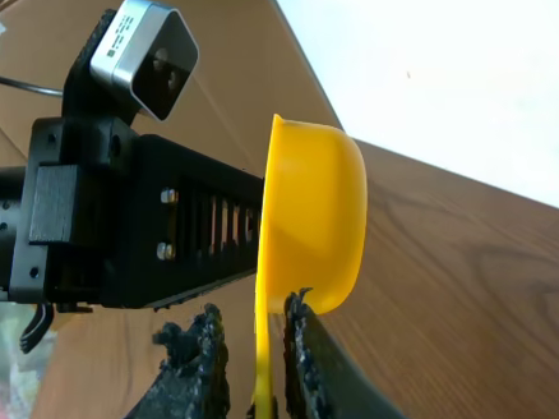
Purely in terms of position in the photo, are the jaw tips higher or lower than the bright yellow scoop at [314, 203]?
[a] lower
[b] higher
[a]
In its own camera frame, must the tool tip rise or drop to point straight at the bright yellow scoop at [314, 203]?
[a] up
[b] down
[a]
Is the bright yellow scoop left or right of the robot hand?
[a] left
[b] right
[b]
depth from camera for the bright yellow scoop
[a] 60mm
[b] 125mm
[b]
